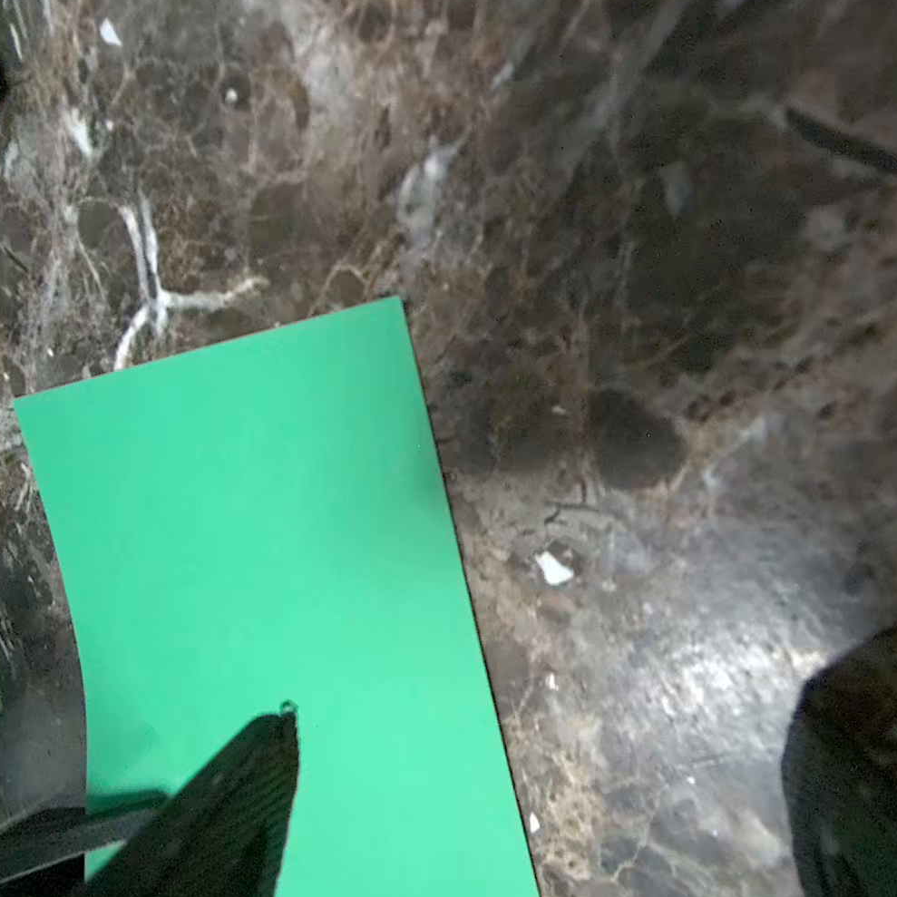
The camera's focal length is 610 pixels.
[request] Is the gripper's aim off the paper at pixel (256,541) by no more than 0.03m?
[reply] Nope
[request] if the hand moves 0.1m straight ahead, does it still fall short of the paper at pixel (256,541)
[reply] Nope
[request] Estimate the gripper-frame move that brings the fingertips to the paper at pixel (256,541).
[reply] Left: 0.077m, down: 0.021m, forward: 0.069m
